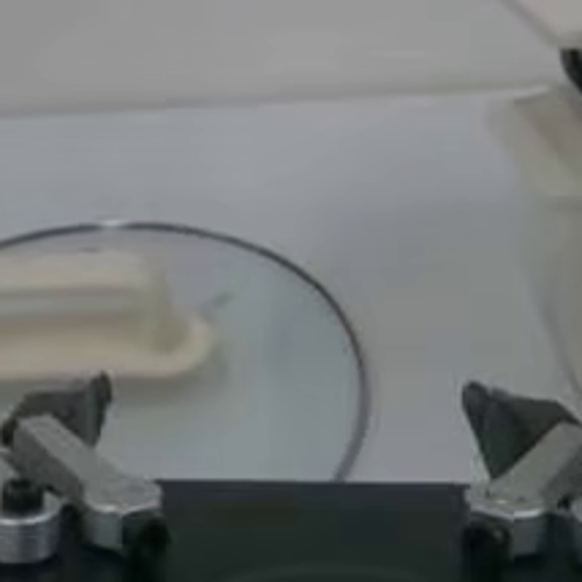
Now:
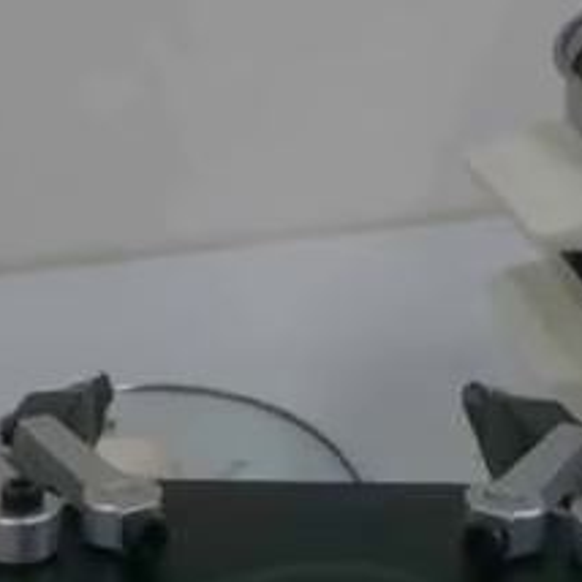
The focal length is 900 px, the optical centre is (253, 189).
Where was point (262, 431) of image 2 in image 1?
[246, 267]
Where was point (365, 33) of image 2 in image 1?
out of view
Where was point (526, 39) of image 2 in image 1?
out of view
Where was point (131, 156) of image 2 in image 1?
[128, 3]
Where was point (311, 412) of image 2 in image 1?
[297, 255]
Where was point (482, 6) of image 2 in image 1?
out of view
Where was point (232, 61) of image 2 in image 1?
out of view
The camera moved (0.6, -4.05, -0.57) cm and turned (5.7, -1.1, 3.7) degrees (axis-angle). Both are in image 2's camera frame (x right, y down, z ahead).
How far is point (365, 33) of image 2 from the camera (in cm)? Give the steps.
In image 1: out of view, so can't triangulate
Depth ≈ 64.9 cm
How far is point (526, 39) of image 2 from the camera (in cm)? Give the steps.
In image 1: out of view, so can't triangulate
Depth ≈ 64.7 cm
